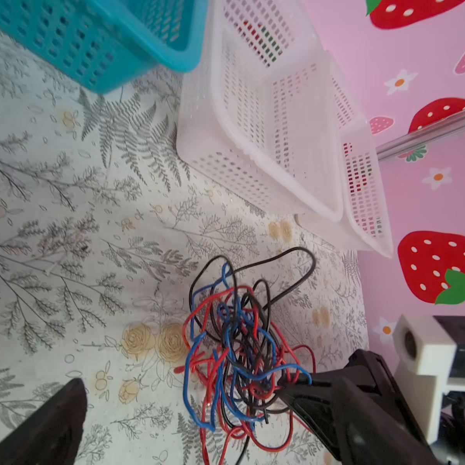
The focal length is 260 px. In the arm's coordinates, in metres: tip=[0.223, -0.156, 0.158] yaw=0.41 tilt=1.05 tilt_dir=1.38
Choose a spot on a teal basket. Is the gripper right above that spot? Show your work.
Teal basket: pixel (103, 41)
Spot straight below the gripper: (70, 368)
Offset right in the image ≈ -0.036 m (measured parallel to the ground, though from here the point appears right of the landing spot)
Offset up in the image ≈ 0.204 m
Image right, in the arm's axes = (cos(yaw), sin(yaw)) = (cos(0.41), sin(0.41)) = (0.917, 0.399)
Image up, in the arm's axes = (-sin(yaw), cos(yaw)) = (-0.399, 0.917)
Move = offset right × image right + offset up × image up = -0.036 × (0.917, 0.399) + 0.204 × (-0.399, 0.917) = (-0.114, 0.173) m
Goal = tip + move = (0.223, -0.156) + (-0.114, 0.173) = (0.109, 0.017) m
Length of the move = √((-0.114)² + 0.173²) = 0.207 m
Lined up (within 0.02 m)? 0.207 ≥ 0.02, so no
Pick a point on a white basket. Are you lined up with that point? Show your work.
White basket: pixel (256, 130)
Spot straight below the gripper: (70, 368)
Offset right in the image ≈ 0.240 m
Offset up in the image ≈ 0.337 m
Image right, in the arm's axes = (cos(yaw), sin(yaw)) = (cos(0.41), sin(0.41)) = (0.917, 0.399)
Image up, in the arm's axes = (-sin(yaw), cos(yaw)) = (-0.399, 0.917)
Move = offset right × image right + offset up × image up = 0.240 × (0.917, 0.399) + 0.337 × (-0.399, 0.917) = (0.086, 0.405) m
Goal = tip + move = (0.223, -0.156) + (0.086, 0.405) = (0.309, 0.249) m
Length of the move = √(0.086² + 0.405²) = 0.414 m
Lined up (within 0.02 m)? 0.414 ≥ 0.02, so no
